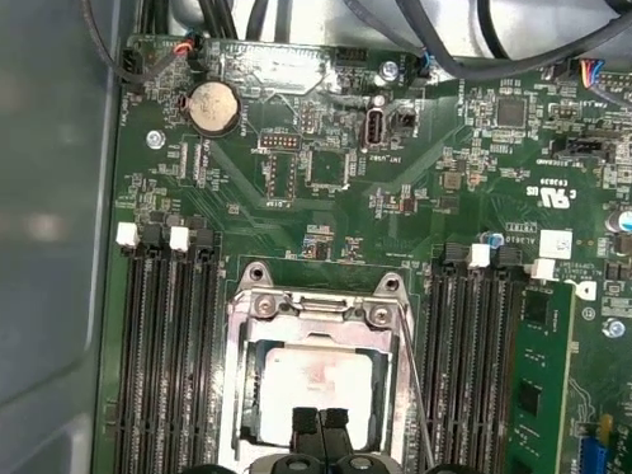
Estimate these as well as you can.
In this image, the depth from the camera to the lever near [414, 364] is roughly 207 mm.
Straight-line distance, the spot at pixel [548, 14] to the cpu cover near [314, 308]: 165 mm.
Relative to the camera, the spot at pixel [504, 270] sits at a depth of 203 mm.
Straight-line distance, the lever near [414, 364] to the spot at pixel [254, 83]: 133 mm.
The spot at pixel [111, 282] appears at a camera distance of 204 mm.
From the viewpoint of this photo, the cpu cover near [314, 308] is 202 mm away.
